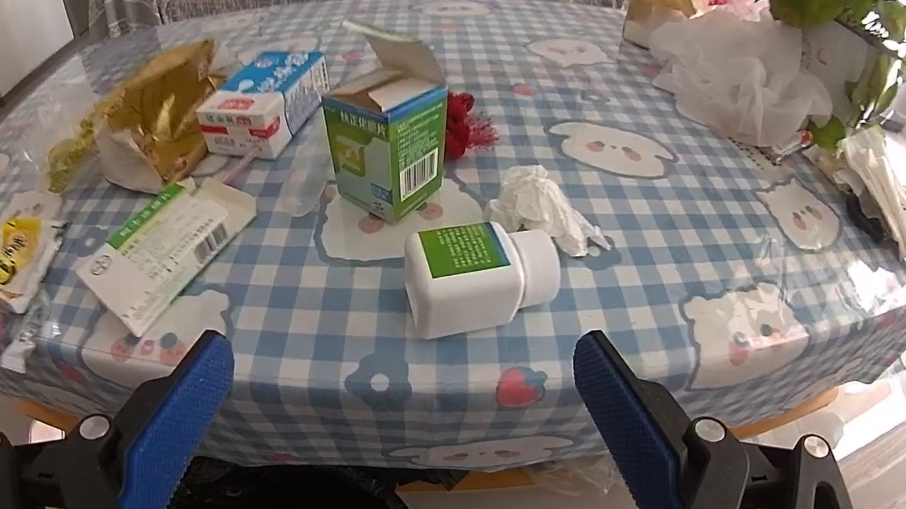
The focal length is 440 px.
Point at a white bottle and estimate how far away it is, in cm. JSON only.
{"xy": [469, 279], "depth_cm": 18.4}
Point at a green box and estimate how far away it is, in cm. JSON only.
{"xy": [387, 115], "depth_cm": 21.4}
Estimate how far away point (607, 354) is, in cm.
9.4
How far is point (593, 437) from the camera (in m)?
0.24
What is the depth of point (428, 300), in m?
0.18
